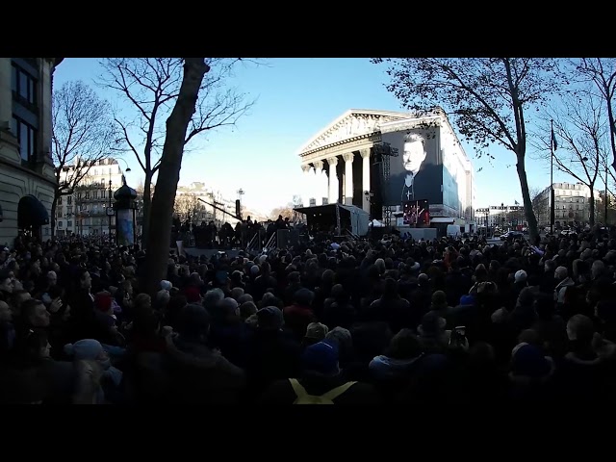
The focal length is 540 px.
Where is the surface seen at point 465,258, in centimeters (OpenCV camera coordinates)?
(356, 62, 1220)

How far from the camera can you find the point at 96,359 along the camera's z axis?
160 inches

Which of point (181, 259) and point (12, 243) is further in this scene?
point (12, 243)

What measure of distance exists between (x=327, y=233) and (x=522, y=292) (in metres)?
27.9

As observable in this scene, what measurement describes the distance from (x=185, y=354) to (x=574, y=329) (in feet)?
9.61

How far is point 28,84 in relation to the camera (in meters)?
30.1

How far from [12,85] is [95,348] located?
28.4 m

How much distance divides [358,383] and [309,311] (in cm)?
261

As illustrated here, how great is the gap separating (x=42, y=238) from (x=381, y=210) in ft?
125

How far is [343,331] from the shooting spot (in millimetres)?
5242

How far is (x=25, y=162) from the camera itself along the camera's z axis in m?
29.2

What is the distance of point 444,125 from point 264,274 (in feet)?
213

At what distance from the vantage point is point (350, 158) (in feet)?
261

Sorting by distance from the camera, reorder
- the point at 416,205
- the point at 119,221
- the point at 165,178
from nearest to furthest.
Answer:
the point at 165,178 → the point at 119,221 → the point at 416,205

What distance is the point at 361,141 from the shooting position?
253 feet

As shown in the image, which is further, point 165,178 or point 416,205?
point 416,205

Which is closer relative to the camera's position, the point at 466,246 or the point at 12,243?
the point at 466,246

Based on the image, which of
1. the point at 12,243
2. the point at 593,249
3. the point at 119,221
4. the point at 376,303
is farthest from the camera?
the point at 12,243

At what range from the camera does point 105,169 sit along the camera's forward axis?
7725cm

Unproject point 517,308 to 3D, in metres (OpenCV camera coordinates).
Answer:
(2.35, 0.87, 6.04)

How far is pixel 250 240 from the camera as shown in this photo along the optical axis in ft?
83.4

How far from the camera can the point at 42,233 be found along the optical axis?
3253cm

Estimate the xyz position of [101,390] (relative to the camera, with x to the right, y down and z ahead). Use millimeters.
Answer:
(-1522, 1174, 3973)
